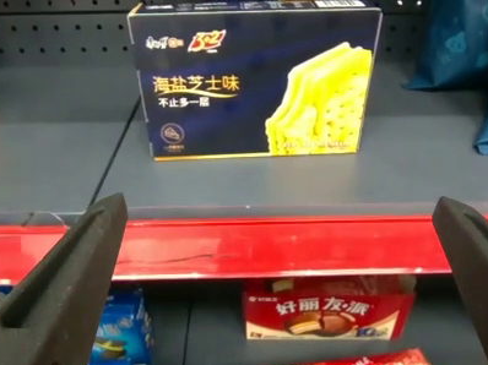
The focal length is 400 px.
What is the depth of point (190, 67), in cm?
28.0
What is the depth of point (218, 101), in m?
0.296
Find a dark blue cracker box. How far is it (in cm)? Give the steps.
Pixel: (254, 67)
Edges: (140, 82), (370, 74)
Apparent size = sqrt((370 - 140)^2 + (82 - 74)^2) = 230 px
True size: about 16.5 cm
Distance = focal length * true size / apparent size = 400 * 16.5 / 230 = 28.7 cm
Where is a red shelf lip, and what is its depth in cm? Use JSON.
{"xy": [309, 245], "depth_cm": 27.9}
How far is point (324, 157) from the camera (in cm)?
32.4
